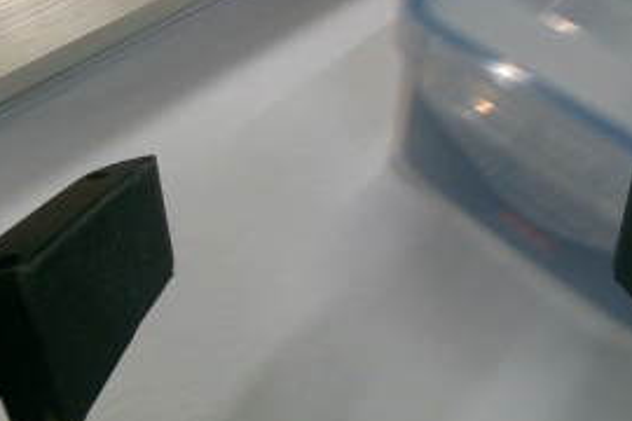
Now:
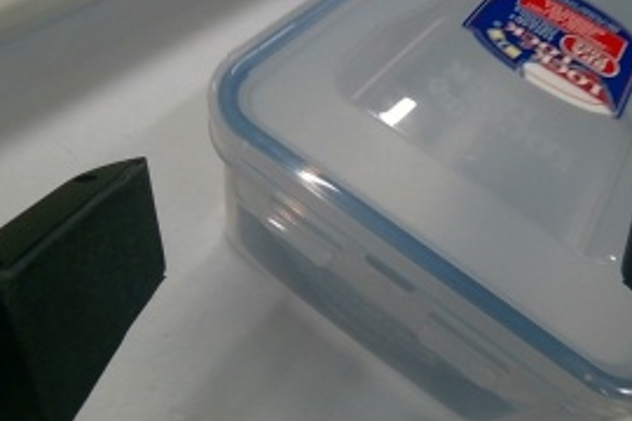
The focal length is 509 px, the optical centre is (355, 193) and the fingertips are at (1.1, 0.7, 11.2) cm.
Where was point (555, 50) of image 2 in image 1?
out of view
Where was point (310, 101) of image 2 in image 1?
[492, 5]
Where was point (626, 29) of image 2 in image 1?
out of view
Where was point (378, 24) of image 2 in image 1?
out of view
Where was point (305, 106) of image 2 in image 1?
[488, 9]
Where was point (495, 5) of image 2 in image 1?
out of view
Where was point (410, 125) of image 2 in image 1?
[587, 25]
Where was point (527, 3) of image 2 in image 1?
out of view
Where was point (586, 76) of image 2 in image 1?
out of view
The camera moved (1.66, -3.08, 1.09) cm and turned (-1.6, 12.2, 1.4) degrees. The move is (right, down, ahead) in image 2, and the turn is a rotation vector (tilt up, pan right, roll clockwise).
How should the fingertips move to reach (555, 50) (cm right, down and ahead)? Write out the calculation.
Same point in image 1: out of view, so can't triangulate
Estimated depth ≈ 15.1 cm
Right of the camera = (x - centre x) · depth / focal length = (555 - 355) · 15.1 / 509 = 5.9 cm
Down from the camera = (y - centre y) · depth / focal length = (50 - 193) · 15.1 / 509 = -4.2 cm
Offset = (right, down, depth) - fingertips = (5.9, -4.2, 15.1) - (1.1, 0.7, 11.2) = (4.8, -4.9, 3.9) cm
Between the fingers? no
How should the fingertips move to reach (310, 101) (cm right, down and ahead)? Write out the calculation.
Same point in image 1: (492, 5)
Lens distortion: small
Without the rotation = (492, 5) rotated by (1.6, -12.2, -1.4) degrees = (377, -7)
Disparity in y = -7 - 101 = -108 px
Pixels from centre = -7 - 193 = -200 px
Depth = (focal length · move down - pixels from centre · move ahead) / disparity = (509 · (-3.08) - (-200) · 1.09) / (-108) = (-1567.72 - (-218)) / (-108) = -1349.72 / (-108) = 12.5 cm
Right of the camera = (x - centre x) · depth / focal length = (310 - 355) · 12.5 / 509 = -1.1 cm
Down from the camera = (y - centre y) · depth / focal length = (101 - 193) · 12.5 / 509 = -2.3 cm
Offset = (right, down, depth) - fingertips = (-1.1, -2.3, 12.5) - (1.1, 0.7, 11.2) = (-2.2, -3.0, 1.3) cm
Between the fingers? no
